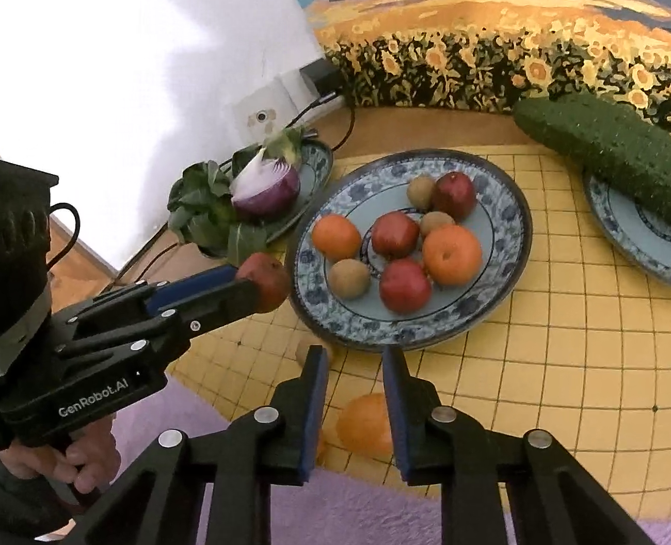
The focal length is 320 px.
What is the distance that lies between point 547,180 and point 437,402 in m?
0.208

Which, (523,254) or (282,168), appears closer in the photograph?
(523,254)

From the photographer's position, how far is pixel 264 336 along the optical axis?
0.235m

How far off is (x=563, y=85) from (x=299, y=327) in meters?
0.316

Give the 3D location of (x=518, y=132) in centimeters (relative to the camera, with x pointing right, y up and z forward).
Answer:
(17.5, 13.6, 24.8)

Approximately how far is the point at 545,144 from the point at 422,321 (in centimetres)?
16.1

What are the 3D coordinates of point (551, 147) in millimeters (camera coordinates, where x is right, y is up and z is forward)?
(157, 92, 180)

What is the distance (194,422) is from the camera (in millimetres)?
205

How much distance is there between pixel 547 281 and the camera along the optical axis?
6.32 inches

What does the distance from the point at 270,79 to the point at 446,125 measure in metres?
0.253

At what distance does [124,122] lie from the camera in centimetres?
34.2

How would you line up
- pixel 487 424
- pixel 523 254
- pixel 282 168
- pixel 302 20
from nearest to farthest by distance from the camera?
1. pixel 487 424
2. pixel 523 254
3. pixel 282 168
4. pixel 302 20

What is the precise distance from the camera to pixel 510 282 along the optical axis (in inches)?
6.03

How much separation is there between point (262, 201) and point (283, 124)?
0.229 meters

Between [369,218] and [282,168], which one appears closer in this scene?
[369,218]

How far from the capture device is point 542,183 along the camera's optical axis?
200 millimetres

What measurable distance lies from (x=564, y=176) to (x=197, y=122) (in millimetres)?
449

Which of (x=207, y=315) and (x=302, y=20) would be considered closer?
(x=207, y=315)

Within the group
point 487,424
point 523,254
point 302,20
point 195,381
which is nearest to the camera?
point 487,424

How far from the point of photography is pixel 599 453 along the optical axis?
3.73 inches

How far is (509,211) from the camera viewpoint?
0.185m

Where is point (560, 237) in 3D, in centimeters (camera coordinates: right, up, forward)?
(14.9, 2.4, 17.0)

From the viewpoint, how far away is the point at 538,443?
0.060 metres
